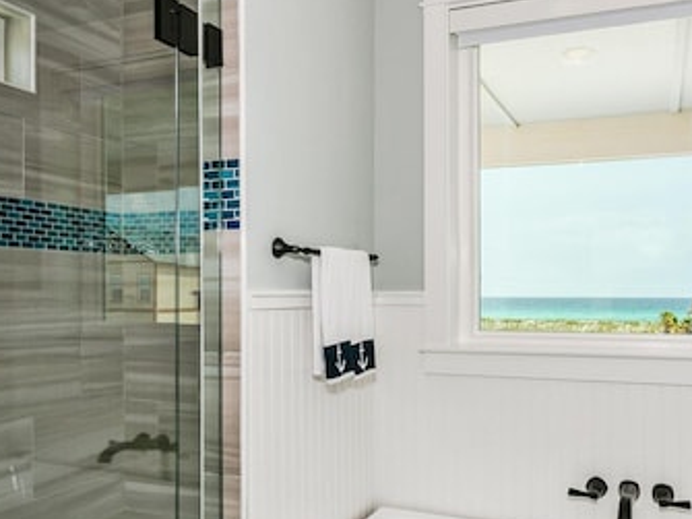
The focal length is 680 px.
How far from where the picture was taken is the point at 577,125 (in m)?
2.29

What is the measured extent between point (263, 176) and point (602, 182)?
1134mm

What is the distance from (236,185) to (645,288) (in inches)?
52.2

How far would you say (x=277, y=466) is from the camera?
1831mm

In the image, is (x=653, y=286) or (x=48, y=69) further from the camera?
(x=653, y=286)

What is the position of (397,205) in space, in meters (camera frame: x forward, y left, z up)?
(2.43, -0.19, 0.18)

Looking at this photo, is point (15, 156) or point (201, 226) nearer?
point (15, 156)

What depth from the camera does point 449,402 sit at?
230 cm

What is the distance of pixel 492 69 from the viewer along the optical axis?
243cm

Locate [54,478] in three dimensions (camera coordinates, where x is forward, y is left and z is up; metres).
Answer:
(1.40, 0.57, -0.44)

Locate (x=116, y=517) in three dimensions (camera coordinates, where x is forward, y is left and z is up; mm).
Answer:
(1521, 497, -569)

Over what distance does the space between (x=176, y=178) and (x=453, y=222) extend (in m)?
1.01

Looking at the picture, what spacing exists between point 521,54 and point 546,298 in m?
0.85

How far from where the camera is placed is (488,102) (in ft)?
8.01

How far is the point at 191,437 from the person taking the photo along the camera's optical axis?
1679 mm

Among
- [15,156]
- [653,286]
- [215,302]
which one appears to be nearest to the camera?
[15,156]

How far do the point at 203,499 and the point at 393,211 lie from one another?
1181 millimetres

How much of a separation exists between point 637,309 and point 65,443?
1690 millimetres

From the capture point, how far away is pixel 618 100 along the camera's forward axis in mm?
2223

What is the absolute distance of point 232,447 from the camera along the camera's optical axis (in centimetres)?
172

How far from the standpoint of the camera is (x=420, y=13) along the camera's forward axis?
7.96ft

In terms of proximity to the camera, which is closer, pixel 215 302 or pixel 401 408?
pixel 215 302

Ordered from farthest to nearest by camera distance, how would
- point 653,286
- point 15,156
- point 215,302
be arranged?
point 653,286
point 215,302
point 15,156
